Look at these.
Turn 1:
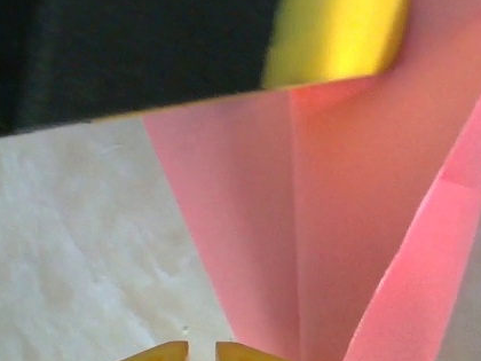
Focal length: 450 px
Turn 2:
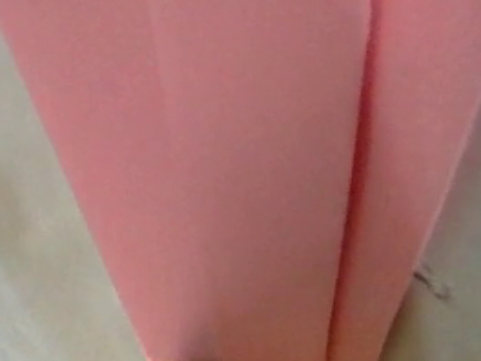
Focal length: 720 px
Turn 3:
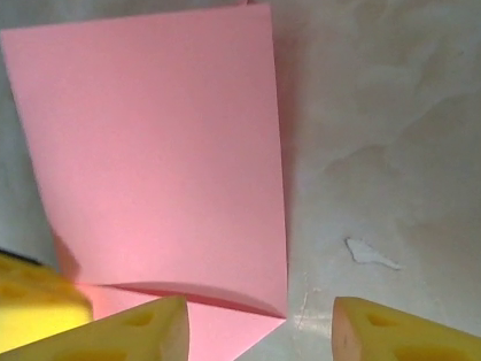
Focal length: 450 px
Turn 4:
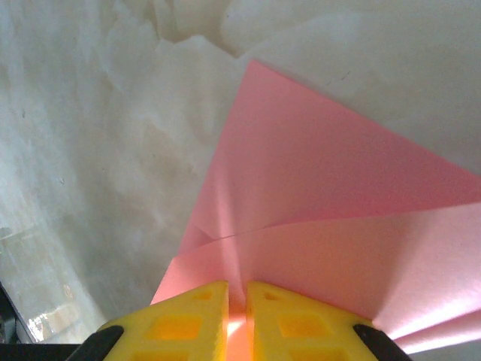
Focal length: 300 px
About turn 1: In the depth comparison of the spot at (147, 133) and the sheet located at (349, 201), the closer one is the sheet located at (349, 201).
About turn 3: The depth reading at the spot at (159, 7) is seventeen centimetres.
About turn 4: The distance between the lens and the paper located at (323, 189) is seven centimetres.
